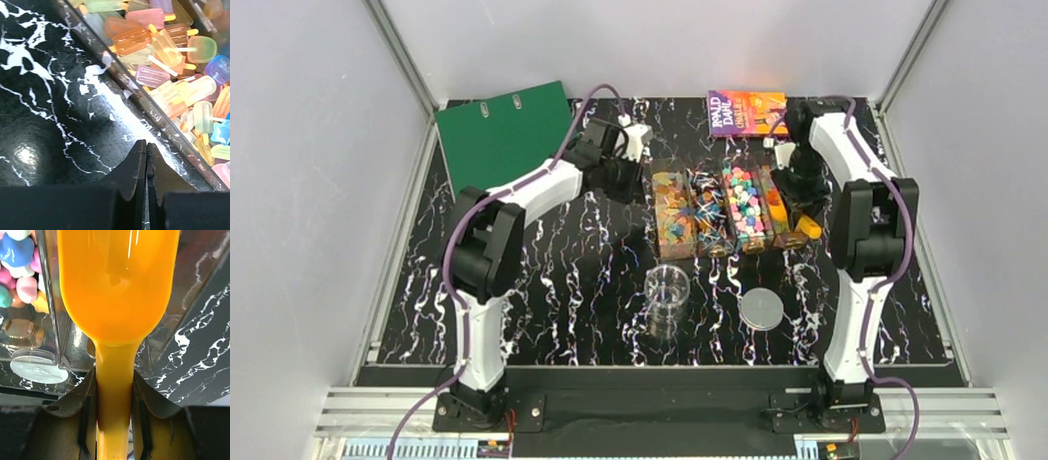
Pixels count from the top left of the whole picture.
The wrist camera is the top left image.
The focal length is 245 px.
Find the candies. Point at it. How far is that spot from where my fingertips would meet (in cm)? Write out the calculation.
Where the fingertips would meet: pixel (147, 149), depth ~ 14.9 cm
Candies: pixel (200, 49), depth ~ 18.8 cm
Forward = object depth - fingertip depth = 18.8 - 14.9 = 3.9 cm
Right of the fingertips ~ 4.0 cm
Down from the fingertips ~ -7.1 cm
Distance = sqrt(forward**2 + right**2 + down**2) = sqrt(3.9**2 + 4.0**2 + (-7.1)**2) = 9.0 cm
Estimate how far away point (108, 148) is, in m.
0.196
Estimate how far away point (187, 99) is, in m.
0.190
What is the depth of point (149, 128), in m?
0.206
